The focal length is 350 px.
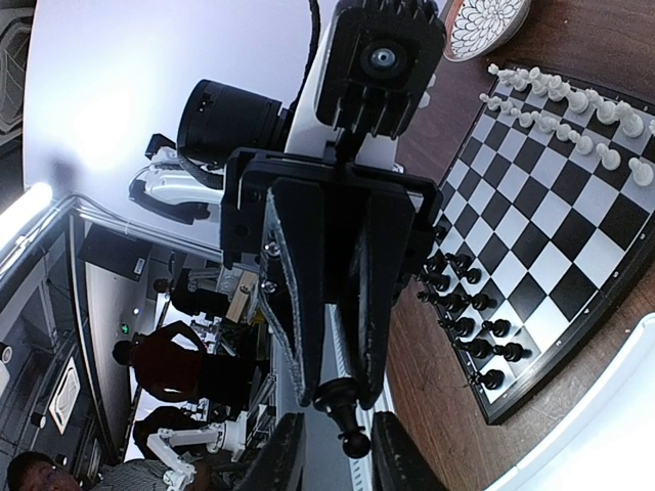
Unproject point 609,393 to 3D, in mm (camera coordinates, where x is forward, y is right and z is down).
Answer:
(166, 185, 101)

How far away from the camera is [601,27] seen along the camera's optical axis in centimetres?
22.4

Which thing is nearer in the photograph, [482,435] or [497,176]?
[482,435]

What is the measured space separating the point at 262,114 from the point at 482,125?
282mm

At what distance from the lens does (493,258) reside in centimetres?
30.0

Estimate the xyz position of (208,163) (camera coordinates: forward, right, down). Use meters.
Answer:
(0.214, -0.082, -0.052)

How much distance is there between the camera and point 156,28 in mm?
593

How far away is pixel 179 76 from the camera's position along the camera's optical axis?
66.8 cm

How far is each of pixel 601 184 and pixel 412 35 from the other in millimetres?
210

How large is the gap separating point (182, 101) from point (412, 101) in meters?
0.754

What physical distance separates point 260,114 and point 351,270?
118 mm

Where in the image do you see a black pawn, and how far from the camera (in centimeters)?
[343,404], 9.4 centimeters

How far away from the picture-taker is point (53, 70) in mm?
588

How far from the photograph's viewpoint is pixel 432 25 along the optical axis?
0.283 ft

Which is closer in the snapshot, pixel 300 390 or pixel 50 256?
pixel 300 390

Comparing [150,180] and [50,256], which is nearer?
[150,180]

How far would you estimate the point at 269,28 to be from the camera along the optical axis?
636 millimetres

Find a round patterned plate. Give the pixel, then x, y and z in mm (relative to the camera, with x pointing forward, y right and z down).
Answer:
[481,20], at (423, 227, -339)

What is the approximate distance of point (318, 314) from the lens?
0.104m
